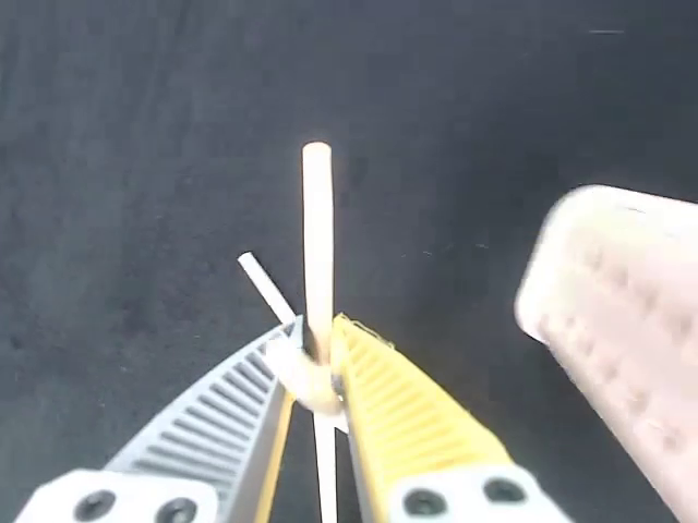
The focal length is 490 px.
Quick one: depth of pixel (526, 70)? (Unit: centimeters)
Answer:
From the viewpoint of this photo, pixel (526, 70) is 19.4 centimeters away.
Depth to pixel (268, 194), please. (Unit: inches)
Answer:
The distance from the camera to pixel (268, 194) is 8.1 inches.
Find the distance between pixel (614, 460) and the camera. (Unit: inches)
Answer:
Pixel (614, 460) lies at roughly 10.5 inches from the camera.
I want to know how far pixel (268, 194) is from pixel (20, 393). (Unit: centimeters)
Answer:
The real-world distance between pixel (268, 194) and pixel (20, 393) is approximately 15.2 centimeters.
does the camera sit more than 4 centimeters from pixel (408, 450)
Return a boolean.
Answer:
True
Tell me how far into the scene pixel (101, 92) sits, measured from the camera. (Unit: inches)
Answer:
Pixel (101, 92) sits 7.4 inches from the camera.
